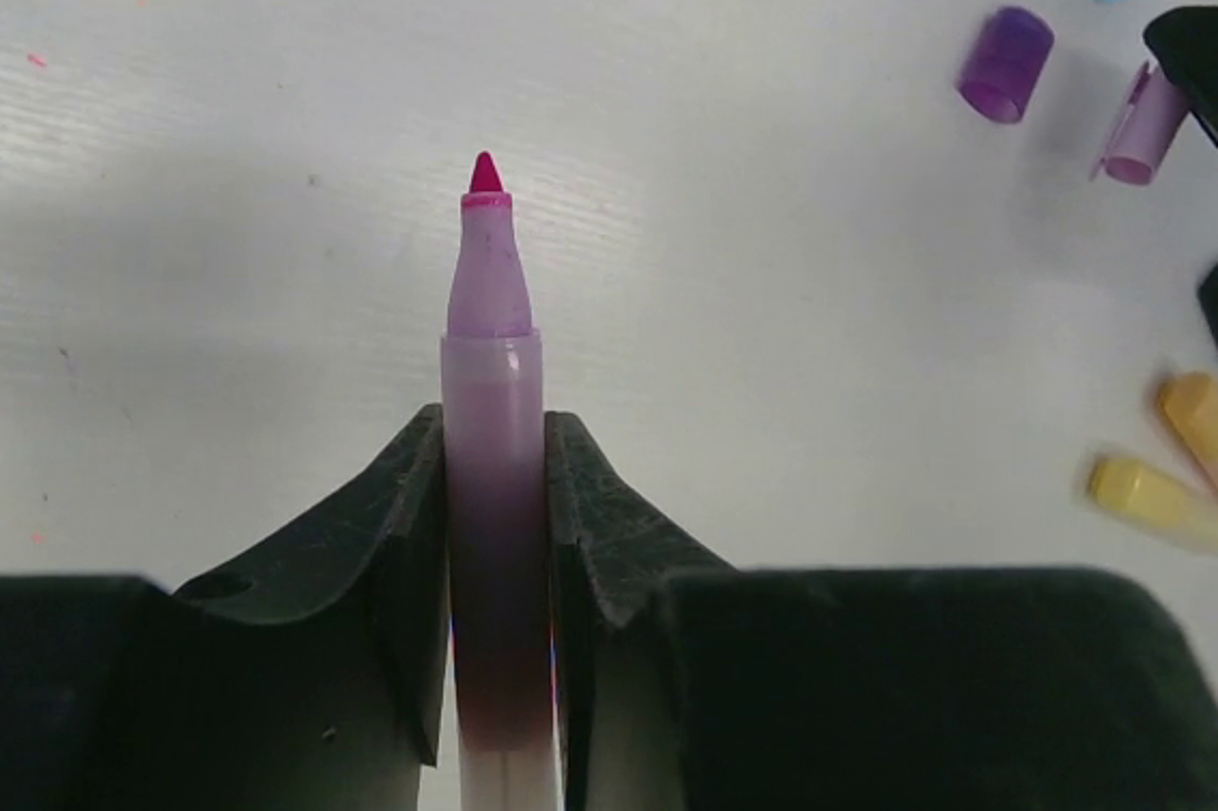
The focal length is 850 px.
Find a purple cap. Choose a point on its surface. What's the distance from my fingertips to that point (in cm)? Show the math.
Where the fingertips would meet: pixel (502, 424), depth ≈ 14.9 cm
Purple cap: pixel (999, 74), depth ≈ 27.9 cm
Ahead = object depth − fingertip depth = 27.9 − 14.9 = 13.0 cm
Right of the fingertips ≈ 16.1 cm
Down from the fingertips ≈ -10.3 cm
Total distance = √(ahead² + right² + down²) = √(13.0² + 16.1² + (-10.3)²) = 23.1 cm
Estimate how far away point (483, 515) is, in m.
0.113
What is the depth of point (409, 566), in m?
0.083
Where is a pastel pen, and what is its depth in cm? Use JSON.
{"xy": [493, 353], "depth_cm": 11.3}
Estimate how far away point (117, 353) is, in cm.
19.2
